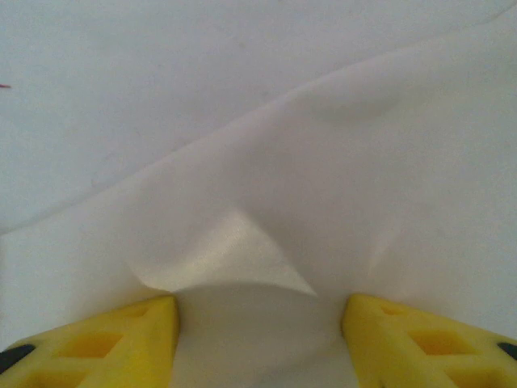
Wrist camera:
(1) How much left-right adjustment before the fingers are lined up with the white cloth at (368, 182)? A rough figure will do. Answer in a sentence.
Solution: I'd say 28 millimetres right.
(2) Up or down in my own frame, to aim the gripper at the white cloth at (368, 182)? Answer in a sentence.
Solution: It's up.
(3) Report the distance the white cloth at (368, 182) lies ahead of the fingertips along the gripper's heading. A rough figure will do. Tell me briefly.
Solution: Roughly 7 millimetres ahead of the tips.
